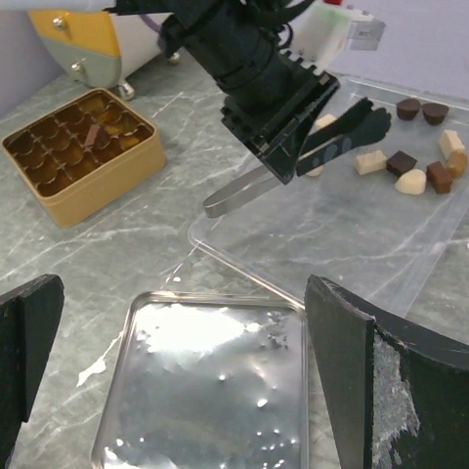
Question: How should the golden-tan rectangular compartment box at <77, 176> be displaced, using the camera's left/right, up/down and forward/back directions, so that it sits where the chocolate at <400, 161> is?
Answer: 16.0 inches to the right, 0.5 inches up, 1.8 inches back.

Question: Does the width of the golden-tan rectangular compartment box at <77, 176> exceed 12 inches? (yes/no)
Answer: No.

